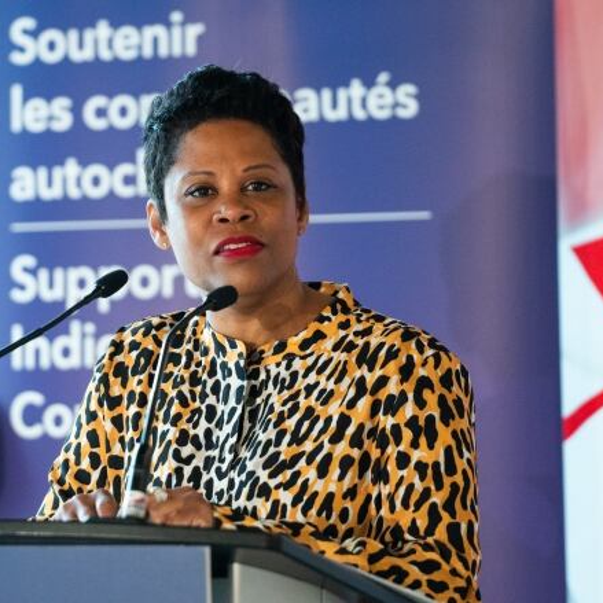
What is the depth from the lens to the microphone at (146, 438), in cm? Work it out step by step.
Edge pixels: (217, 288), (119, 518)
Actual span across the view ≈ 30.4 cm
Apparent span = √((217 - 119)² + (518 - 288)²) = 250 px
Focal length ≈ 2790 px
Depth = focal length × actual span / apparent span = 2790 × 30.4 / 250 = 339.3 cm
